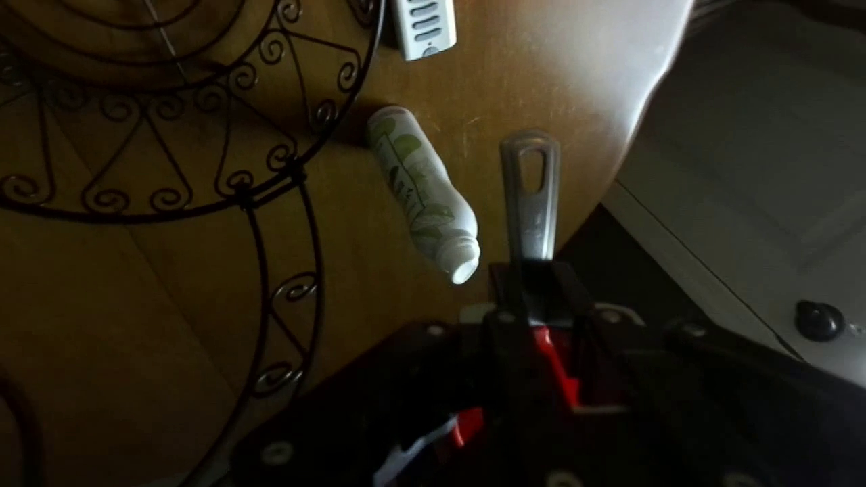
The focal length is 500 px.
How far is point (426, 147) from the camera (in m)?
0.432
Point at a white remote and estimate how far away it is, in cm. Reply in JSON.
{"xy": [425, 22], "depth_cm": 40.9}
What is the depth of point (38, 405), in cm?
59.0
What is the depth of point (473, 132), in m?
0.534
